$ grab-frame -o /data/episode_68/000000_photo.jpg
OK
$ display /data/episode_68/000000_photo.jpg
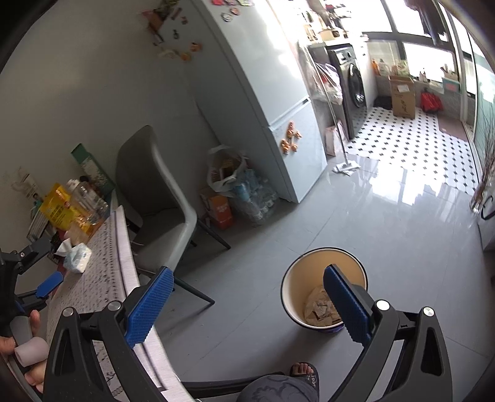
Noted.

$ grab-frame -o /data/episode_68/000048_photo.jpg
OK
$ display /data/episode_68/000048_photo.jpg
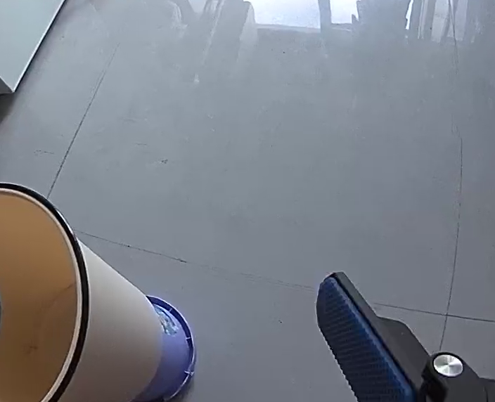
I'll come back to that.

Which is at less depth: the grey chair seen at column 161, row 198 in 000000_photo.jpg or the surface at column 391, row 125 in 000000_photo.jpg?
Comparing the grey chair seen at column 161, row 198 in 000000_photo.jpg with the surface at column 391, row 125 in 000000_photo.jpg, the nearer to the camera is the grey chair seen at column 161, row 198 in 000000_photo.jpg.
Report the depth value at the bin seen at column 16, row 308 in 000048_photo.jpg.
Looking through the camera, the bin seen at column 16, row 308 in 000048_photo.jpg is about 49 cm away.
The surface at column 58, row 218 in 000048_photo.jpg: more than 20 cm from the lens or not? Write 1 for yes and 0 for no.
1
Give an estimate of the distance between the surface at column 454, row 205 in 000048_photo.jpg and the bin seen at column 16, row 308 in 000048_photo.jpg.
The distance from the surface at column 454, row 205 in 000048_photo.jpg to the bin seen at column 16, row 308 in 000048_photo.jpg is 70 cm.
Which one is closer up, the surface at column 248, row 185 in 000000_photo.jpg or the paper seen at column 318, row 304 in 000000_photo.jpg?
The surface at column 248, row 185 in 000000_photo.jpg and the paper seen at column 318, row 304 in 000000_photo.jpg differ in depth, and the closer of them is the paper seen at column 318, row 304 in 000000_photo.jpg.
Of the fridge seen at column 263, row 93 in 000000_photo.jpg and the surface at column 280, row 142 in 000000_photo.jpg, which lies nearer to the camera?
Looking at the fridge seen at column 263, row 93 in 000000_photo.jpg and the surface at column 280, row 142 in 000000_photo.jpg, the camera sits closer to the fridge seen at column 263, row 93 in 000000_photo.jpg.
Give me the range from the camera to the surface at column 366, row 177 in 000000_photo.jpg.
The surface at column 366, row 177 in 000000_photo.jpg appears at a camera distance of 113 cm.
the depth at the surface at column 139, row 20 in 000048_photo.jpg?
Relative to the camera, the surface at column 139, row 20 in 000048_photo.jpg sits at a depth of 100 cm.
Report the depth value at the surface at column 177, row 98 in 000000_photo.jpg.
The surface at column 177, row 98 in 000000_photo.jpg sits 100 cm from the camera.
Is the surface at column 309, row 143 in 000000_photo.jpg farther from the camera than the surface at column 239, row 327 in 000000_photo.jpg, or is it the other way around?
As for the surface at column 309, row 143 in 000000_photo.jpg and the surface at column 239, row 327 in 000000_photo.jpg, the farther away is the surface at column 309, row 143 in 000000_photo.jpg.
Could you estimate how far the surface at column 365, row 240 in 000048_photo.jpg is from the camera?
Seen from the camera, the surface at column 365, row 240 in 000048_photo.jpg lies at a depth of 70 cm.
